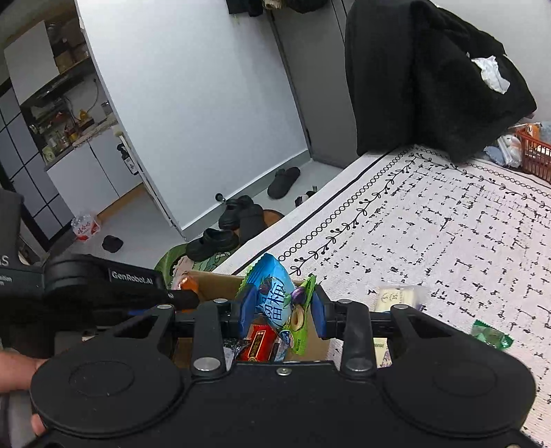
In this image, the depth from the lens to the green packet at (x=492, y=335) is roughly 0.158 m.
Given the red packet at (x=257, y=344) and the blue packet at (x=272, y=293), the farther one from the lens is the red packet.
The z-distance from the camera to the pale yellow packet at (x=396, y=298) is 0.243 m.
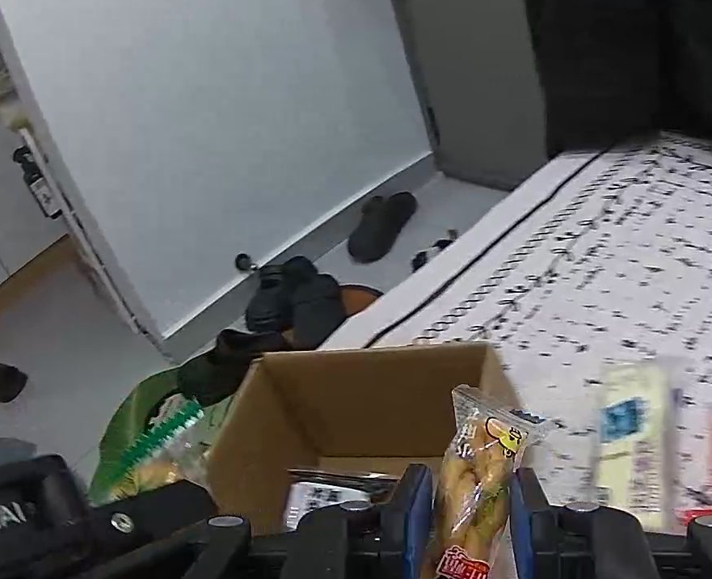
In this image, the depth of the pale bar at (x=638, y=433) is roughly 0.305 m.
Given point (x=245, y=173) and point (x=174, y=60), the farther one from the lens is point (x=245, y=173).
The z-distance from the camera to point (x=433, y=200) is 1.659 m.
